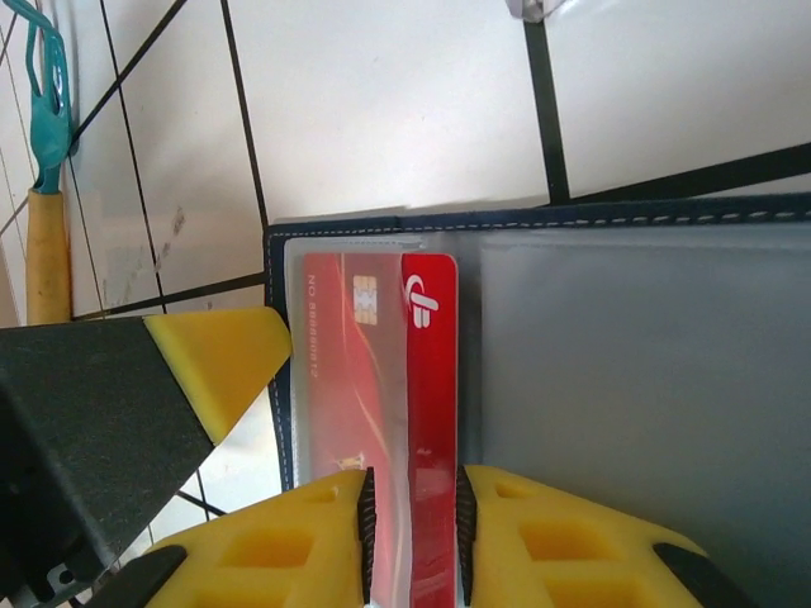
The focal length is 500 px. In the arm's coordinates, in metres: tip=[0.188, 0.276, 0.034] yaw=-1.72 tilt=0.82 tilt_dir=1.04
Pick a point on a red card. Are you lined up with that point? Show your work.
Red card: at (382, 309)
Where the gripper would land if lowered straight down: (447, 476)
Offset right in the picture ~ -0.020 m
Offset up in the picture ~ 0.031 m
Picture right, in the arm's axes = (cos(yaw), sin(yaw)) = (cos(-1.72), sin(-1.72)) = (-0.149, -0.989)
Picture up, in the arm's axes = (-sin(yaw), cos(yaw)) = (0.989, -0.149)
Move = offset right * picture right + offset up * picture up = -0.020 * (-0.149, -0.989) + 0.031 * (0.989, -0.149) = (0.034, 0.015) m
Target = tip + move = (0.188, 0.276) + (0.034, 0.015) = (0.222, 0.291) m
Distance to move = sqrt(0.034**2 + 0.015**2) = 0.037 m
Lined up (within 0.02 m)? 0.037 >= 0.02, so no
